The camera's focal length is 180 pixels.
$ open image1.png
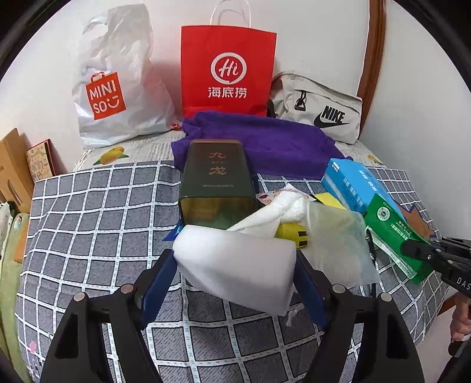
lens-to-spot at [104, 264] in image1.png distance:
16.6 cm
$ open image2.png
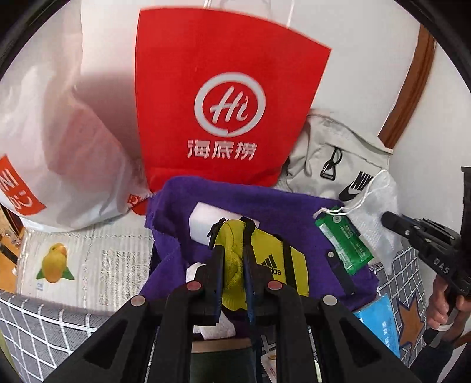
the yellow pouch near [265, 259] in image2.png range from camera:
14.2 cm
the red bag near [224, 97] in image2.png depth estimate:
18.1 cm
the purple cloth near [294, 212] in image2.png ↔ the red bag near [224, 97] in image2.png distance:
22.5 cm
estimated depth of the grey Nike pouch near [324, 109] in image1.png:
41.8 cm
